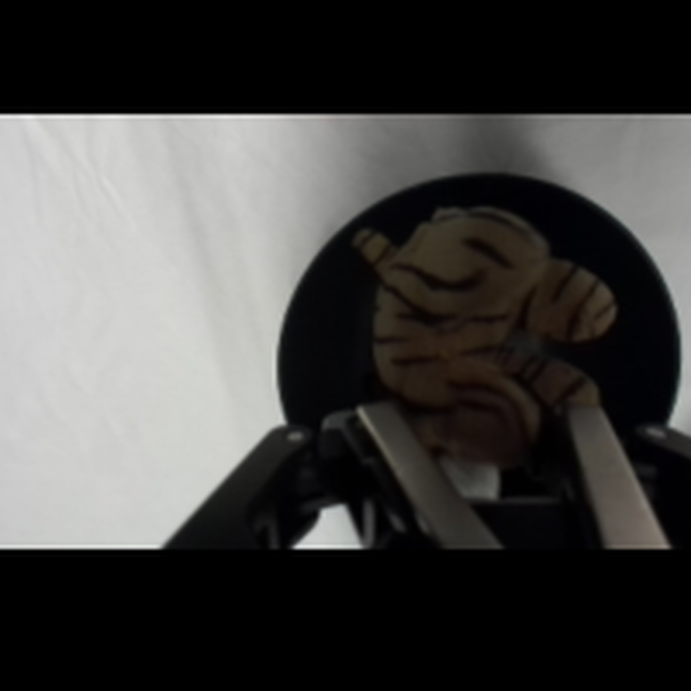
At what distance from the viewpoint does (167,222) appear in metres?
0.25

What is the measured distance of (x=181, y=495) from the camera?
11.43 inches

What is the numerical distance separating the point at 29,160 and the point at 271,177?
0.15 m

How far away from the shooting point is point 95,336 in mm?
272

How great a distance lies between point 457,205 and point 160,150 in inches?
6.85

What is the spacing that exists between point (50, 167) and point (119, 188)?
4.4cm

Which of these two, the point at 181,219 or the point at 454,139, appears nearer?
the point at 454,139

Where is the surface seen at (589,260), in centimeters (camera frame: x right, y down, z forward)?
(10.5, -3.7, 17.6)

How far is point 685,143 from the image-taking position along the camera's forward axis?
19.8 centimetres

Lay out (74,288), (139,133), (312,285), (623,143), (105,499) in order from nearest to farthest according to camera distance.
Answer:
(312,285), (623,143), (139,133), (74,288), (105,499)

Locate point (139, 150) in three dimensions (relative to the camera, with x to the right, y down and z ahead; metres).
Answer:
(-0.117, -0.112, 0.240)

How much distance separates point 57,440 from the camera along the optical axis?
295 millimetres

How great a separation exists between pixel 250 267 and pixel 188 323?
0.176 ft

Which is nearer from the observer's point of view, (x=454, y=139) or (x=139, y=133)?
(x=454, y=139)

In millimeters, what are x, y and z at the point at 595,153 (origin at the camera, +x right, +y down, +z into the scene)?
(127, -98, 205)

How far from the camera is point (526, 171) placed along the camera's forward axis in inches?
8.35

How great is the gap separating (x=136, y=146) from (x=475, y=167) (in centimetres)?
19.0

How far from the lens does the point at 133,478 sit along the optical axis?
0.29m

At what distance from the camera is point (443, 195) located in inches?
6.64

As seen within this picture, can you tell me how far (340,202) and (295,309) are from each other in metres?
0.08

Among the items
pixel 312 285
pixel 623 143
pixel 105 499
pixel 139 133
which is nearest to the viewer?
pixel 312 285

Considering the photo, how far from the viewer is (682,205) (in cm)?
20.5

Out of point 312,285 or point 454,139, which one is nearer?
point 312,285
